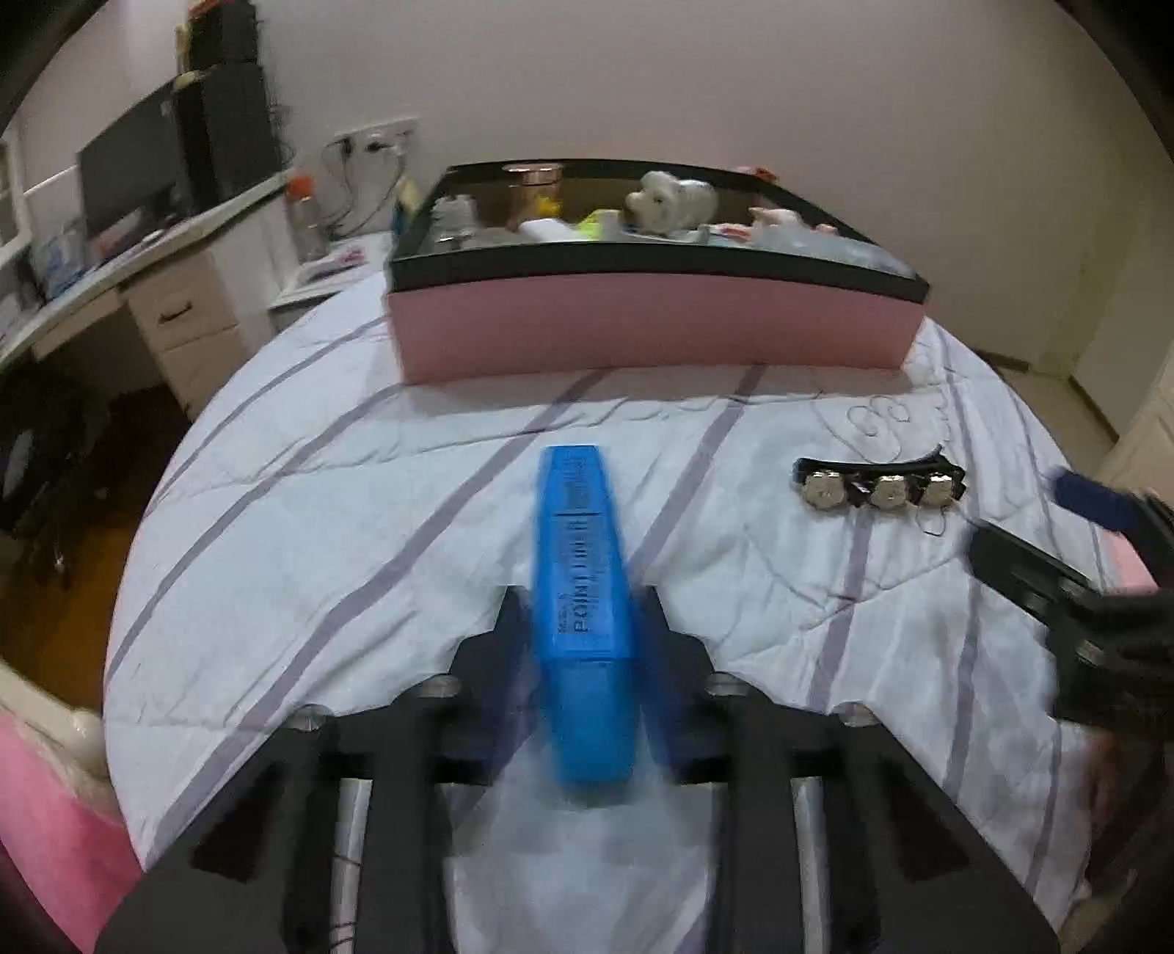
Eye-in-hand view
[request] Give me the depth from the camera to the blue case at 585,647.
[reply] 101 millimeters, roughly.
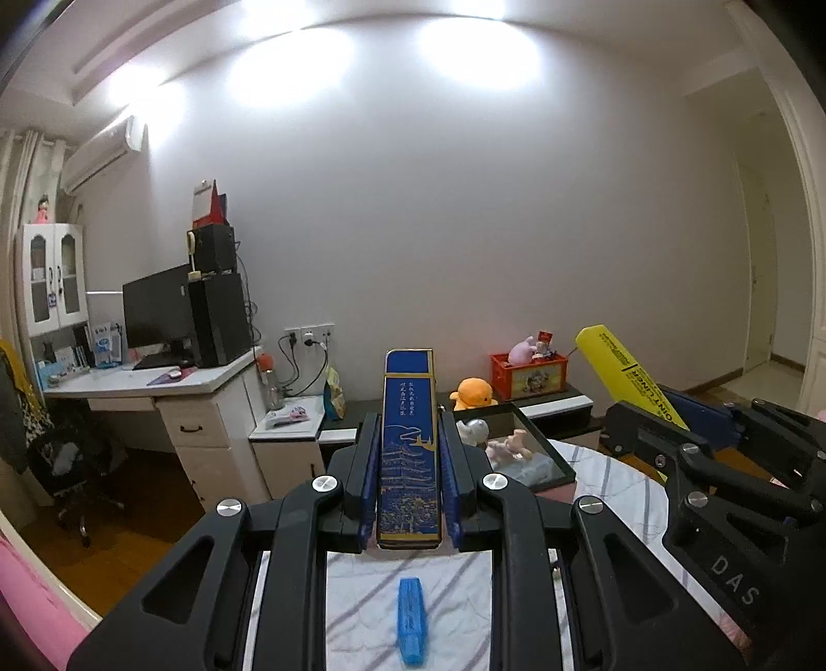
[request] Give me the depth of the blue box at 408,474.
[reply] 95 millimeters, roughly.
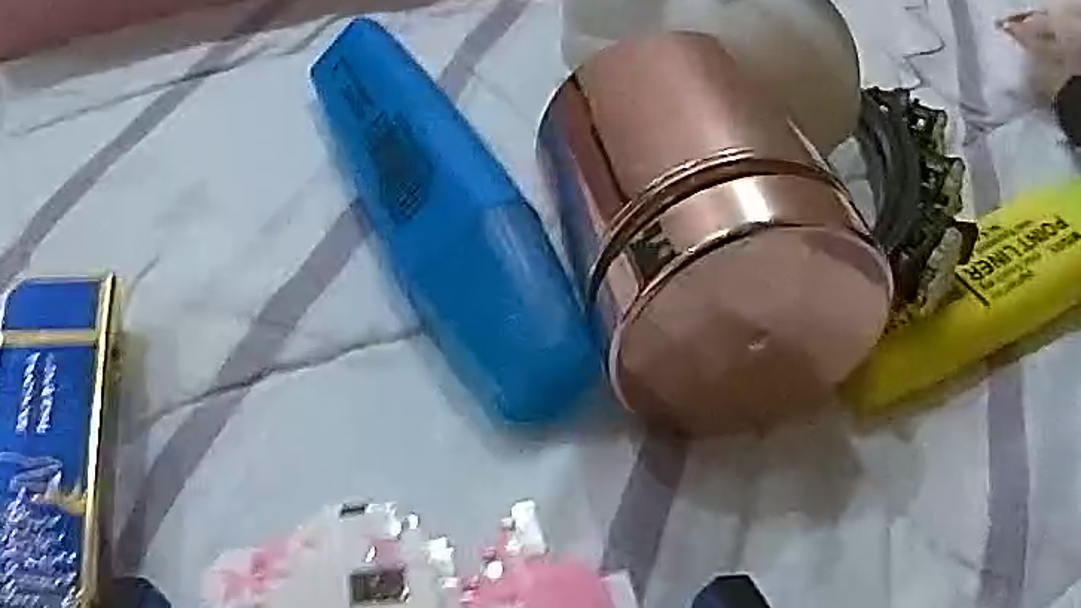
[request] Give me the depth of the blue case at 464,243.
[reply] 142 millimeters, roughly.
